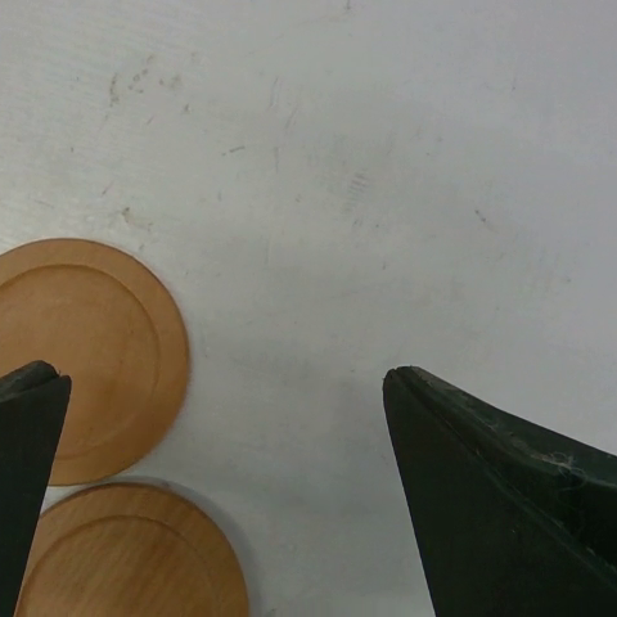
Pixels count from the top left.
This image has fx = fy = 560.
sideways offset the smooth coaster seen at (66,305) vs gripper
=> Estimate: 0.058 m to the left.
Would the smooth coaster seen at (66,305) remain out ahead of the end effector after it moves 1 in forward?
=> Yes.
